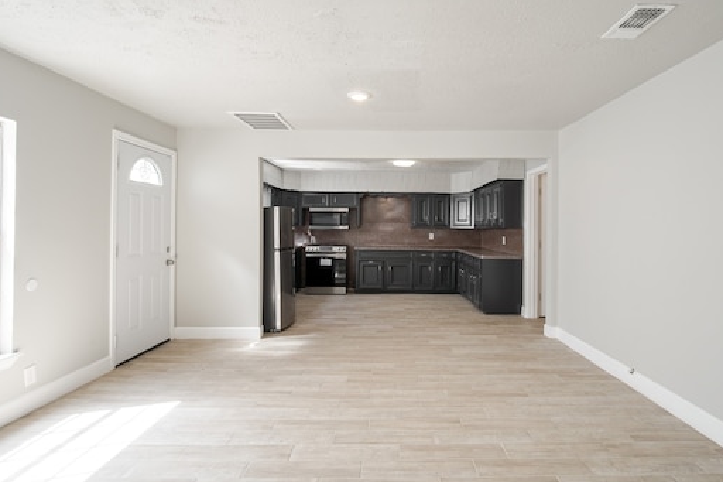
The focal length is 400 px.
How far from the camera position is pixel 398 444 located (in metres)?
2.40

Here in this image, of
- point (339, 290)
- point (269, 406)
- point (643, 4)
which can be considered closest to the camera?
point (643, 4)

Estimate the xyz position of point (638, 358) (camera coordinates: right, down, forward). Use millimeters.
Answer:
(2202, 926, 3095)

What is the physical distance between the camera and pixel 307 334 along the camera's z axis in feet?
16.3

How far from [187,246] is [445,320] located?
344 cm

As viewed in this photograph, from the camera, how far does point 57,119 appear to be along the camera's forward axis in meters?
3.06

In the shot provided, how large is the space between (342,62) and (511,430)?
264 centimetres

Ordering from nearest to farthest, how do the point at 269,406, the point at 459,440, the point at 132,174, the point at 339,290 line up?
the point at 459,440 → the point at 269,406 → the point at 132,174 → the point at 339,290

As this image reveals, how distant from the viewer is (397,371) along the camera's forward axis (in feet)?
11.9

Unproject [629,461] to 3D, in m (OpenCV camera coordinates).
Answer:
(1.48, 1.22, 2.18)

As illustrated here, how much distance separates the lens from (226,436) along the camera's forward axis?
8.39ft

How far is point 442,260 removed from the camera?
25.3 feet

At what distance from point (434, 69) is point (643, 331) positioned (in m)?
2.56

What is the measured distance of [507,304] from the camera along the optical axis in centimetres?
580

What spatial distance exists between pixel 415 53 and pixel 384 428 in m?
2.39

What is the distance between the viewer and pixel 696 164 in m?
2.48

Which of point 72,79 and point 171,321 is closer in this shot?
point 72,79

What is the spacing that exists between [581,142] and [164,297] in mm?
4729

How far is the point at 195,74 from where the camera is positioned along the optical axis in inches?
117

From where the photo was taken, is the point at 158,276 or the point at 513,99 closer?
the point at 513,99

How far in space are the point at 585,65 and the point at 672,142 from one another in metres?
0.83

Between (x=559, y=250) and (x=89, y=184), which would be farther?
(x=559, y=250)

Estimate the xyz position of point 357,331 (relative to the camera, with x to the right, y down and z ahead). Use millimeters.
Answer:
(-32, 1125, 5058)
